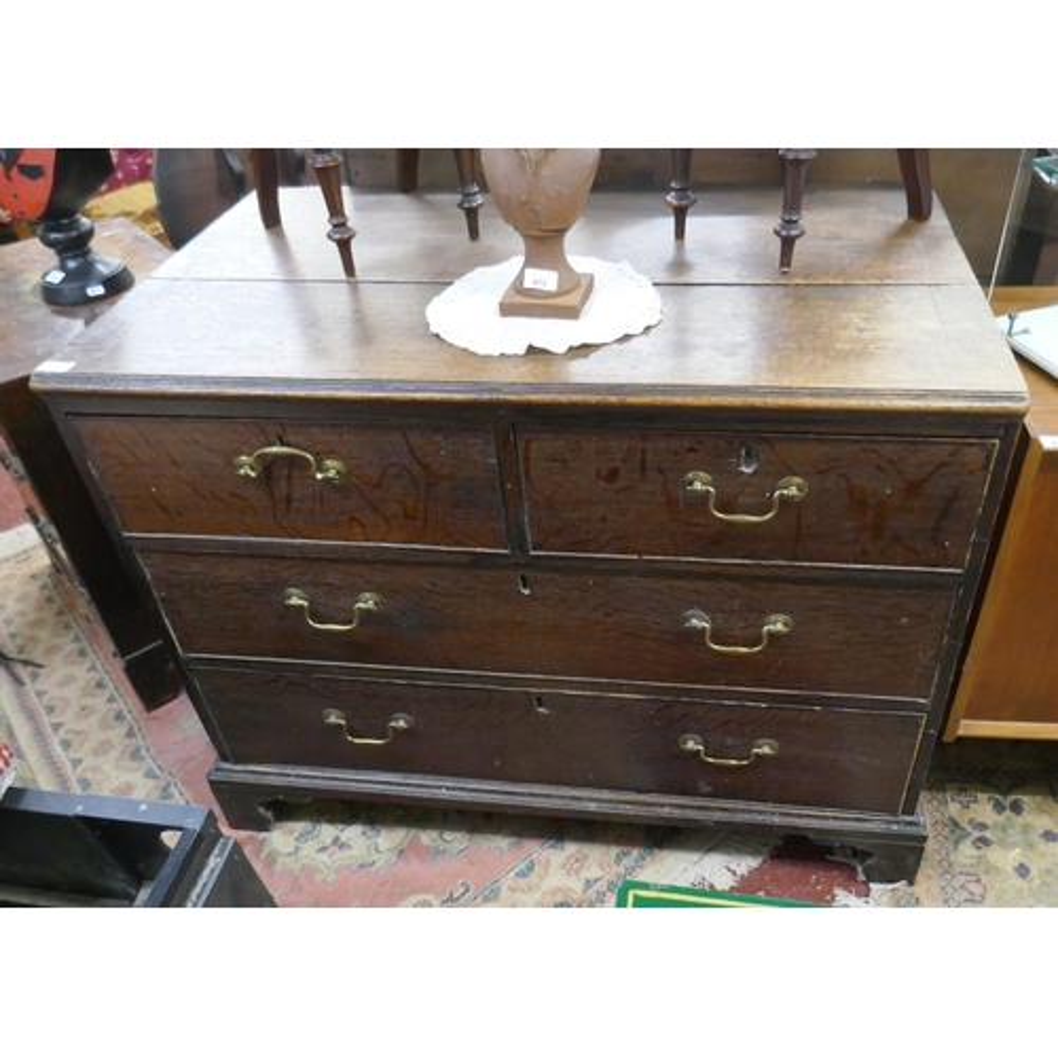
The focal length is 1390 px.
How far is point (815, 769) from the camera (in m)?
1.672
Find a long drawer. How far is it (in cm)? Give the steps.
Location: (561, 621)
Endpoints: (161, 602), (942, 640)
Size in the image = √((942 − 161)² + (640 − 602)²) = 782 px
Actual size ≈ 89.2 cm
Depth = focal length × actual size / size in the image = 1390 × 89.2 / 782 = 158.6 cm
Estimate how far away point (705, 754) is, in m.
1.685
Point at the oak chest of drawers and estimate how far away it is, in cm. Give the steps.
Location: (559, 513)
Endpoints: (85, 470), (982, 546)
Size in the image = √((982 − 85)² + (546 − 470)²) = 900 px
Actual size ≈ 99.7 cm
Depth = focal length × actual size / size in the image = 1390 × 99.7 / 900 = 154.0 cm
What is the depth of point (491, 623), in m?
1.609
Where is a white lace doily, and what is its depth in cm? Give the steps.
Location: (519, 335)
Endpoints: (426, 318), (659, 303)
Size in the image = √((659 − 426)² + (318 − 303)²) = 233 px
Actual size ≈ 25.1 cm
Depth = focal length × actual size / size in the image = 1390 × 25.1 / 233 = 149.7 cm
